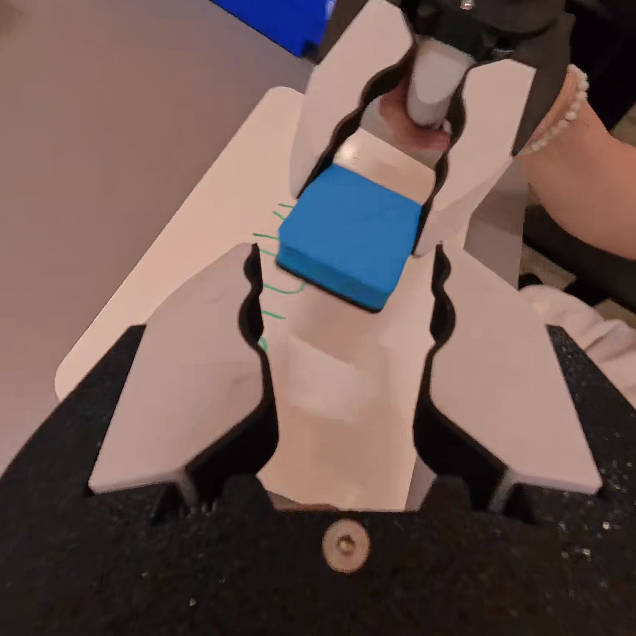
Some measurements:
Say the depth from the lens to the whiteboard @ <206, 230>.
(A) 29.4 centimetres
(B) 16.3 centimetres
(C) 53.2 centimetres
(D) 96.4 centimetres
(A) 29.4 centimetres
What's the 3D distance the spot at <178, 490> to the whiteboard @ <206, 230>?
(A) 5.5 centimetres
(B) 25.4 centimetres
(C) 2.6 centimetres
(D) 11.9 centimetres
(B) 25.4 centimetres
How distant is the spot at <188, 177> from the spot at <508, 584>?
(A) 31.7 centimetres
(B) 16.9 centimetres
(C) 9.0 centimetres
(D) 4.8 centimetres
(A) 31.7 centimetres
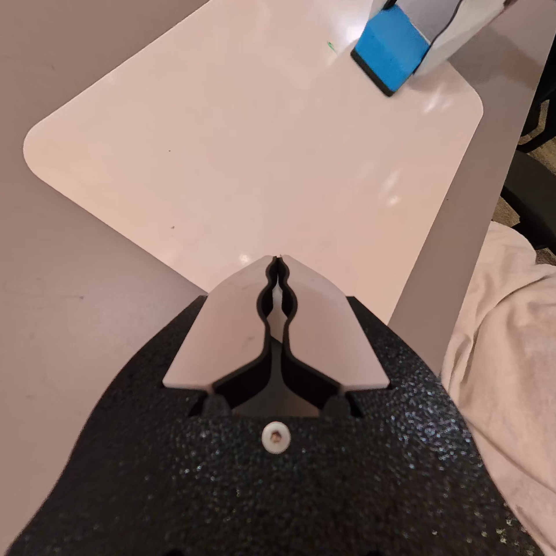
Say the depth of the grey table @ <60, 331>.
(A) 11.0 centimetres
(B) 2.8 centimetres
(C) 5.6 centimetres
(A) 11.0 centimetres
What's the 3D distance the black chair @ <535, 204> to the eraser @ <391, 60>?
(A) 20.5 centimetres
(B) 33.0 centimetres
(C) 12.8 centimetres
(B) 33.0 centimetres
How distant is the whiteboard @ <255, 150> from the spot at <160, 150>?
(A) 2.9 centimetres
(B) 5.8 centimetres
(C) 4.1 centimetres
(B) 5.8 centimetres
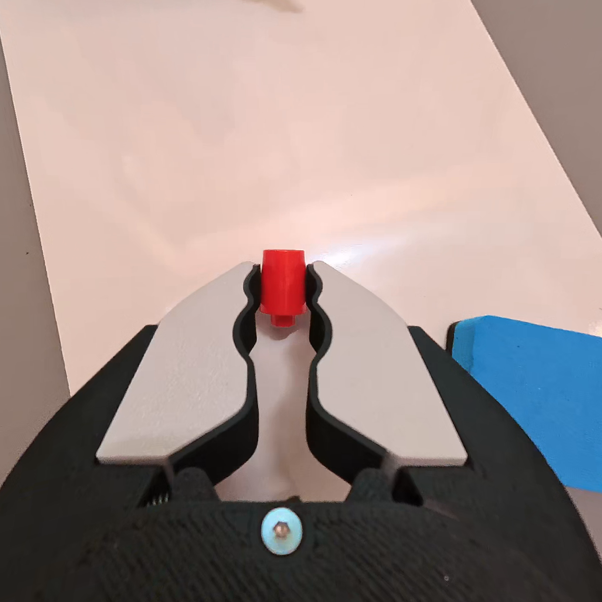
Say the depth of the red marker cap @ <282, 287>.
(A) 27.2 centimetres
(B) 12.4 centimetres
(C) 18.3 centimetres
(B) 12.4 centimetres
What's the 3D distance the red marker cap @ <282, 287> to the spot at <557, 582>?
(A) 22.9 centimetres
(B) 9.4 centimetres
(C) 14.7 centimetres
(B) 9.4 centimetres
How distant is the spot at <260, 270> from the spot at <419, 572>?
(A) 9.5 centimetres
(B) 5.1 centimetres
(A) 9.5 centimetres
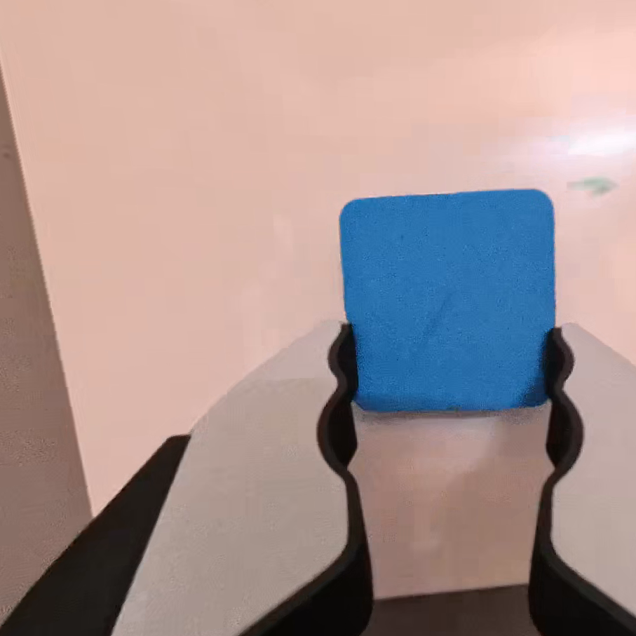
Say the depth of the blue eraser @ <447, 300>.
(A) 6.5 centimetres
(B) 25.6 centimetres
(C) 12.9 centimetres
(C) 12.9 centimetres
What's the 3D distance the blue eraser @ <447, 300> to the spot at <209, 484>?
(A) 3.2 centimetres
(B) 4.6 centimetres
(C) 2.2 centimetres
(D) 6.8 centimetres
(D) 6.8 centimetres
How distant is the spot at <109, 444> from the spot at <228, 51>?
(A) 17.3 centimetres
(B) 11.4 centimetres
(B) 11.4 centimetres
